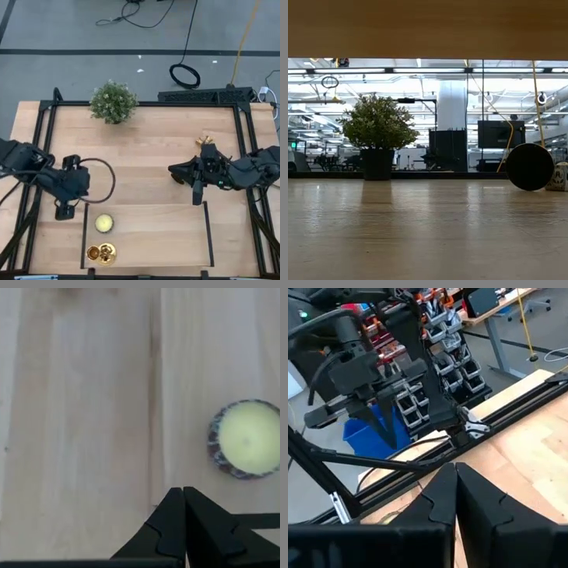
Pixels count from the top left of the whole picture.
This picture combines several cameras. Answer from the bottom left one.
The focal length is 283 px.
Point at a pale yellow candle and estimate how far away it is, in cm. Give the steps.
Location: (250, 440)
Edge pixels: (250, 400), (250, 478)
Size in the image = 478 − 400 = 78 px
True size ≈ 5.9 cm
Distance from the camera = focal length × true size ÷ size in the image = 283 × 5.9 ÷ 78 = 21.4 cm
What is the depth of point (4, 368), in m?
0.388
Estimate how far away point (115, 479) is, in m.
0.375
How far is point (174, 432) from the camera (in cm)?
24.2
